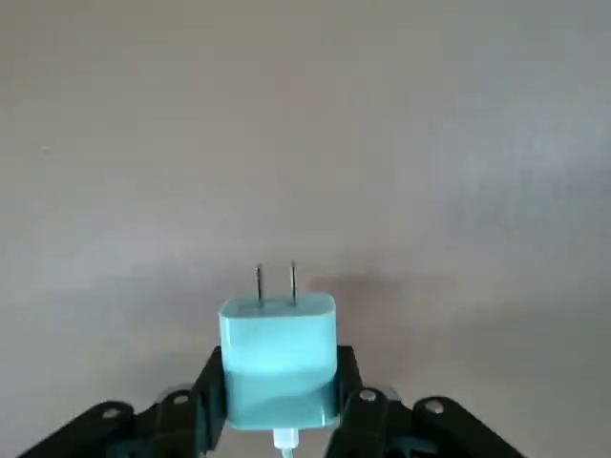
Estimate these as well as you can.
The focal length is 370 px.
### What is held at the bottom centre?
A charger plug

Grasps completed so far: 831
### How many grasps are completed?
831 grasps

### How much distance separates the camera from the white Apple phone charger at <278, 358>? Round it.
13 centimetres

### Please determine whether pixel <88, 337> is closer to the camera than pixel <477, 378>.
Nope

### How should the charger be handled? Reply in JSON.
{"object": "charger", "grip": "hold firmly by the sides of the body", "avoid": ["bending the metal prongs", "pulling on the cable"]}

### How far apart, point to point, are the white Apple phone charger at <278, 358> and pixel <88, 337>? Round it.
15 centimetres

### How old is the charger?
Can't tell from the photo

